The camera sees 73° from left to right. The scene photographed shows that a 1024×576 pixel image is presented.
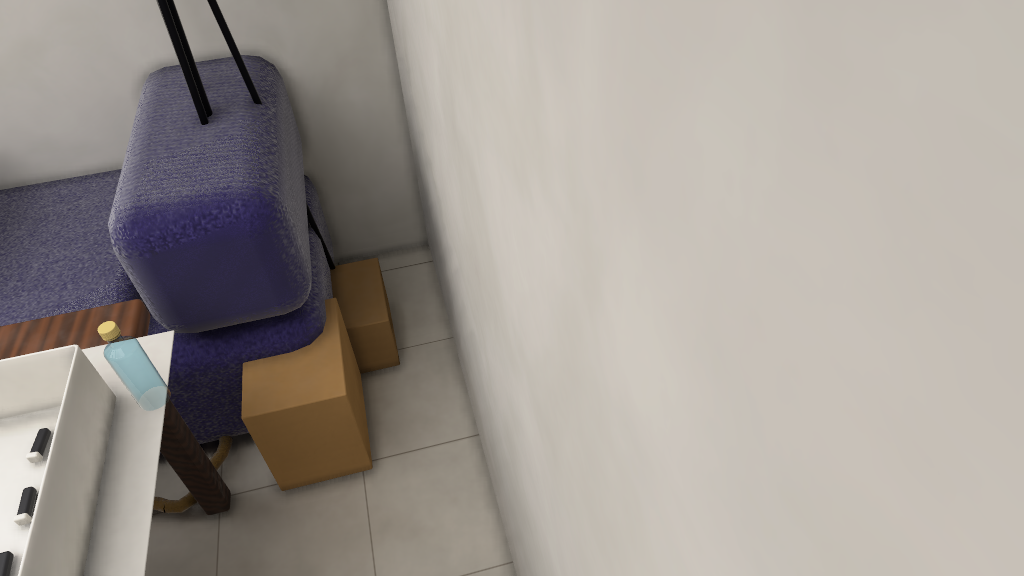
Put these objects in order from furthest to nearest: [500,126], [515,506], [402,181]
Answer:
[402,181], [515,506], [500,126]

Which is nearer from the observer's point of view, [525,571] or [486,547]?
[525,571]

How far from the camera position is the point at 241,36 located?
198.9 cm

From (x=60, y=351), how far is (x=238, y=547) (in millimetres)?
886

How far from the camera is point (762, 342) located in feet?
0.829

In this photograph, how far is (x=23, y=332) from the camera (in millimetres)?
1415

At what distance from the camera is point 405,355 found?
2293 millimetres

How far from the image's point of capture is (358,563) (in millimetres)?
1799

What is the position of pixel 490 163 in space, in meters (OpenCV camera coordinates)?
(-0.024, -0.140, 0.781)

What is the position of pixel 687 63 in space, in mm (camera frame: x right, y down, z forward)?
(67, -86, 264)

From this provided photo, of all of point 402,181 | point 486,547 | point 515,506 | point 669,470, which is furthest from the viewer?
point 402,181

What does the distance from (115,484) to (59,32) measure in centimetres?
136.0

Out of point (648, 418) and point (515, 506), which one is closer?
point (648, 418)

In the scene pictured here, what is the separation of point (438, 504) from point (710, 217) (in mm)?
1773

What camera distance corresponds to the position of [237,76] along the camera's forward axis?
1.931 meters

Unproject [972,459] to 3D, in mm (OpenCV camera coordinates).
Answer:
(109, 41, 165)

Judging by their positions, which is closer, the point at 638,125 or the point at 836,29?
the point at 836,29

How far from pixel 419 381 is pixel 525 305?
4.992 ft

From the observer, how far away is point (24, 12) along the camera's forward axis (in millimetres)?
1811

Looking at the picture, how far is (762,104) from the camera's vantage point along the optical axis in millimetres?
220

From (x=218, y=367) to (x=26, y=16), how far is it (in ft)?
3.447

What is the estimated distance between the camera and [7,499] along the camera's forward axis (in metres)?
1.135

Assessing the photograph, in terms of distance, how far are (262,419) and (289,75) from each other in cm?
104.4
